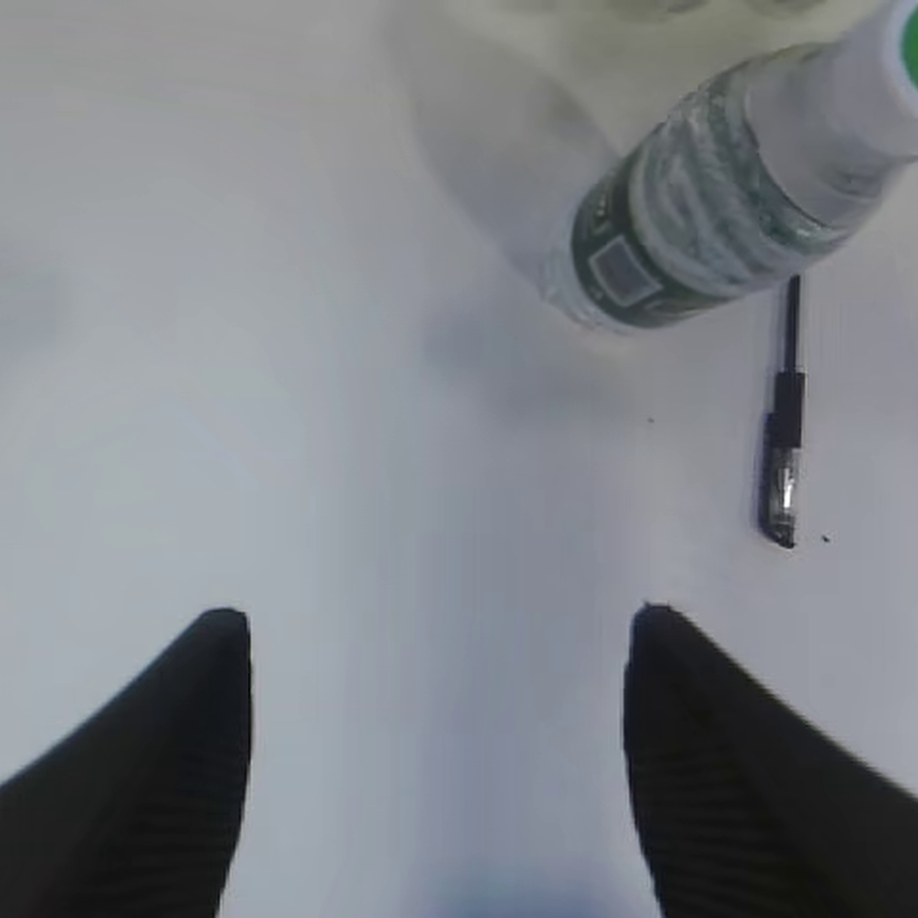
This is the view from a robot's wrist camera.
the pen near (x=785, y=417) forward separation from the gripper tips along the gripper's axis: 0.24 meters.
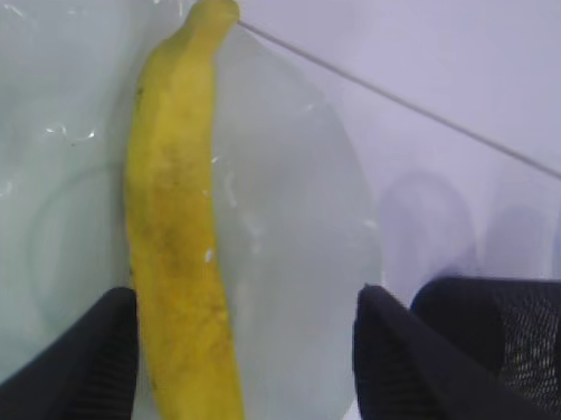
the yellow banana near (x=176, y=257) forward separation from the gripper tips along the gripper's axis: 0.11 meters.
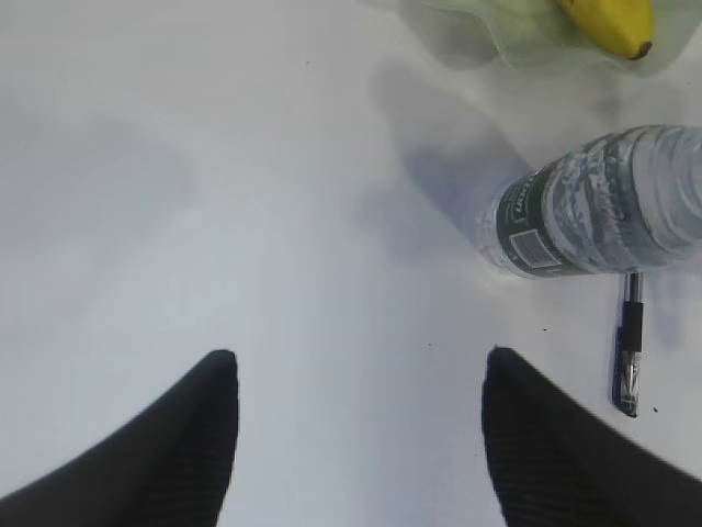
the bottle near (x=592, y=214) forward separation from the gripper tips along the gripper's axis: 0.11 meters.
